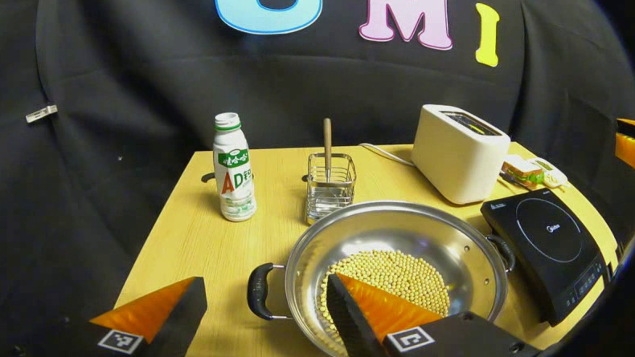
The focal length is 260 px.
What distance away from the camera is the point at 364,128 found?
80.8 cm

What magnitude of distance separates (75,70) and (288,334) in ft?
2.655

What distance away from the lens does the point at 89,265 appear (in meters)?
0.469

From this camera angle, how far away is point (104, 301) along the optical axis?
1.592 feet

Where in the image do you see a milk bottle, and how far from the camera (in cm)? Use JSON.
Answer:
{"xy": [235, 168], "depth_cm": 35.9}

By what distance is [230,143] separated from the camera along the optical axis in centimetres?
34.3

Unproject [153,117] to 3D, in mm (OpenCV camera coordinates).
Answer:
(-427, -181, 569)

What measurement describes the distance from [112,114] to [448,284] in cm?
82.8

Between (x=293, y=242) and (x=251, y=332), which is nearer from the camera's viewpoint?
(x=251, y=332)

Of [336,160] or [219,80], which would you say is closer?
[336,160]

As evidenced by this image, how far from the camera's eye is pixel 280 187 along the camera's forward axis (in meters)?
0.521

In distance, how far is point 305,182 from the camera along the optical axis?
0.545m

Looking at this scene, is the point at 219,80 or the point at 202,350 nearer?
the point at 202,350

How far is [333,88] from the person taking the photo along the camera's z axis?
2.294 feet

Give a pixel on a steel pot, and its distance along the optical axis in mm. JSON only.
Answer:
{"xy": [394, 231], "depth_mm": 358}

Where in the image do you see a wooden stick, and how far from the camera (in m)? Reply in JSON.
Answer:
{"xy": [328, 141], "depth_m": 0.452}

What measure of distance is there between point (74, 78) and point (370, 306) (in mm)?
808

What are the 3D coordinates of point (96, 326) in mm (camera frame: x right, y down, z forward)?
(-79, 69, 55)

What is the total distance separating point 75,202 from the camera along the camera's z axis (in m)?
0.464

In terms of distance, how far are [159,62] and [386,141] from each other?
0.738 meters

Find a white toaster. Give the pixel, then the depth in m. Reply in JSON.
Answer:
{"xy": [462, 155], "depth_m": 0.444}

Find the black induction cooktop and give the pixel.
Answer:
[551, 239]
